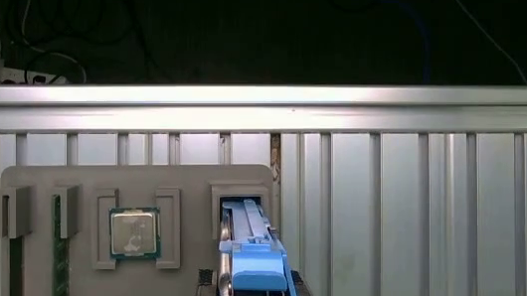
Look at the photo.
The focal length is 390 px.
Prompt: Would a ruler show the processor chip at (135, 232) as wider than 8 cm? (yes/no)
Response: No

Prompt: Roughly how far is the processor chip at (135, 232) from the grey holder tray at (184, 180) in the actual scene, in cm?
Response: 5.2 cm

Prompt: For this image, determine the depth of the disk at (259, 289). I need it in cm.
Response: 13.1 cm

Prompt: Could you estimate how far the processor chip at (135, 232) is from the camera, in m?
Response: 0.286 m

